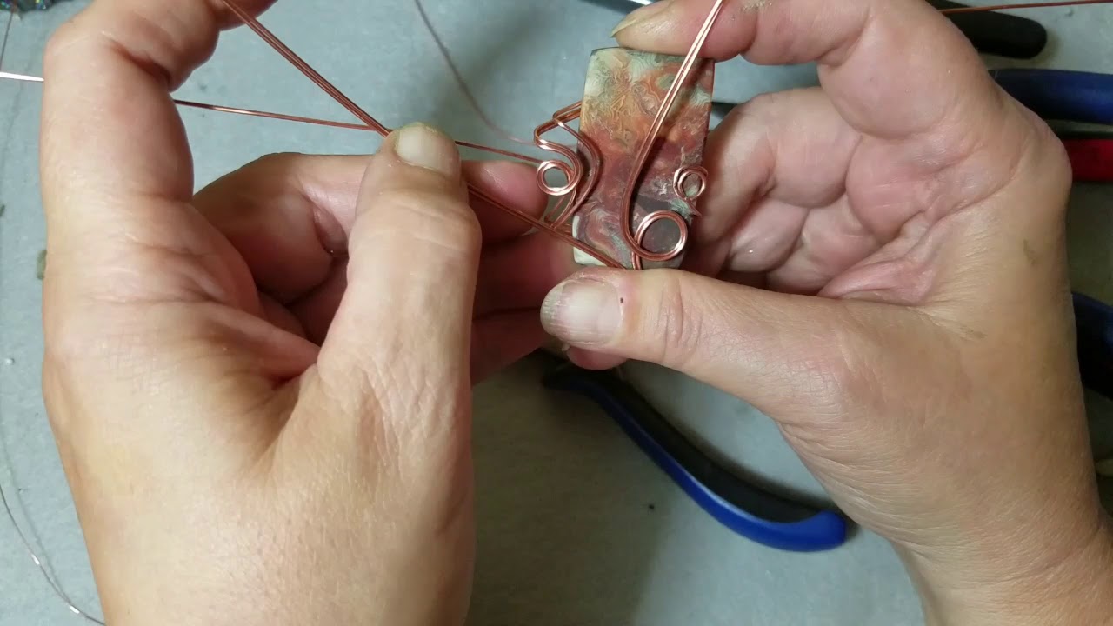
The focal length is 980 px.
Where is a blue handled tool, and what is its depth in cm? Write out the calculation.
Pixel: (703, 470)
Endpoints: (545, 356), (830, 548)
Apparent size = √((830 - 545)² + (548 - 356)²) = 344 px
Actual size ≈ 8.0 cm
Distance from the camera = focal length × actual size / apparent size = 980 × 8.0 / 344 = 22.8 cm
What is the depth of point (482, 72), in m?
0.264
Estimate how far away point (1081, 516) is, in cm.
19.0
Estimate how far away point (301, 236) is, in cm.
19.8
